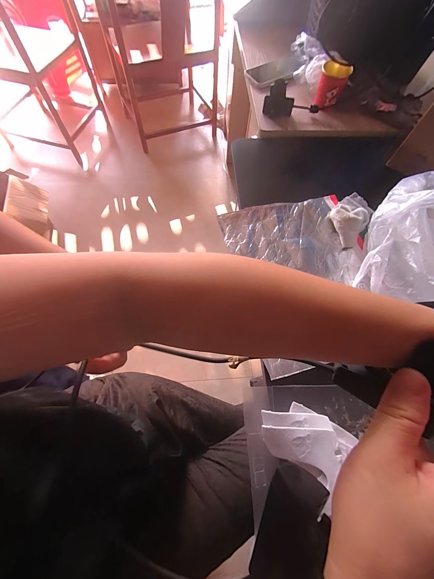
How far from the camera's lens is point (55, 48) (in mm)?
1673

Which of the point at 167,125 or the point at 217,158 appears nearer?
the point at 217,158

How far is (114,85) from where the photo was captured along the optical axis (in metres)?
1.767

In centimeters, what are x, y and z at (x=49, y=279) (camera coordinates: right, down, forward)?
(-9.1, -0.6, 13.0)

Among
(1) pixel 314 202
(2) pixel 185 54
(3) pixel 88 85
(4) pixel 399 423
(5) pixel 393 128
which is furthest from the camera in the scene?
(3) pixel 88 85

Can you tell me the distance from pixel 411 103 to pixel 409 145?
20.8 centimetres

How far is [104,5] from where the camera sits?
60.98 inches

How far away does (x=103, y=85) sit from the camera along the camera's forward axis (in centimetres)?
179.7

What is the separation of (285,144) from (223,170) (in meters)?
0.906

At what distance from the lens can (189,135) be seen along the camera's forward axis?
1.665m

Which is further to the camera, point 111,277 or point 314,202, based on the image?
point 314,202

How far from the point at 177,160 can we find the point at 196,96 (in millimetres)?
507

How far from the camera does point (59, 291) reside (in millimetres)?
129

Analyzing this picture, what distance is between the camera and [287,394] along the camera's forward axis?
325mm

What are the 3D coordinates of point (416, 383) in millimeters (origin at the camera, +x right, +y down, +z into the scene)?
(105, 50, 126)

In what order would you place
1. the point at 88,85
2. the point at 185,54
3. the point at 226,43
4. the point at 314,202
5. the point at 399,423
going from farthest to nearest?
the point at 226,43, the point at 88,85, the point at 185,54, the point at 314,202, the point at 399,423

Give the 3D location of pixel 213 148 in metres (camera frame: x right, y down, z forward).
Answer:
(-0.026, -1.004, 1.710)

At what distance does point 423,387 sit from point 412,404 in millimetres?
11

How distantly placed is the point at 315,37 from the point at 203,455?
38.87 inches

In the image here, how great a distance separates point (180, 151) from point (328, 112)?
135.1 centimetres

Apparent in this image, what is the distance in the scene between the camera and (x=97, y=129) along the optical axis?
1698 mm

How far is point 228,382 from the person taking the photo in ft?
3.405

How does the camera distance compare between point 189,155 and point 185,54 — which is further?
point 189,155
